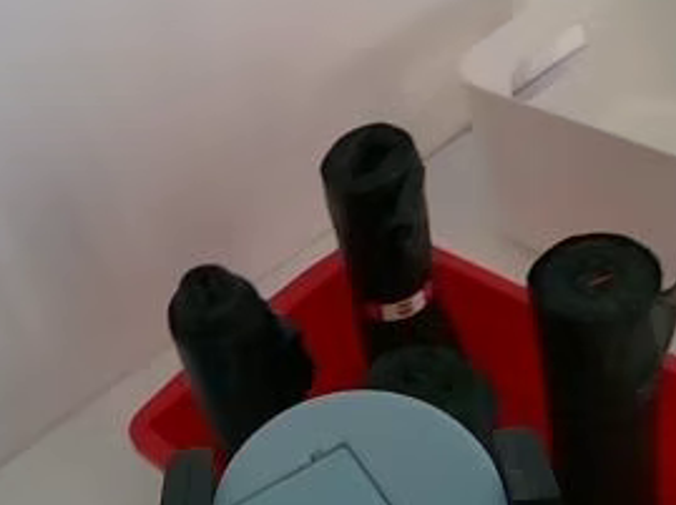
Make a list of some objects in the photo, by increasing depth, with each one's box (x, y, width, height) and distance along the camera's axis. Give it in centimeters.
1. black cylinder: [367, 344, 128, 101]; 31.2 cm
2. black cylinder: [168, 264, 146, 188]; 36.9 cm
3. black cylinder: [322, 123, 135, 241]; 41.2 cm

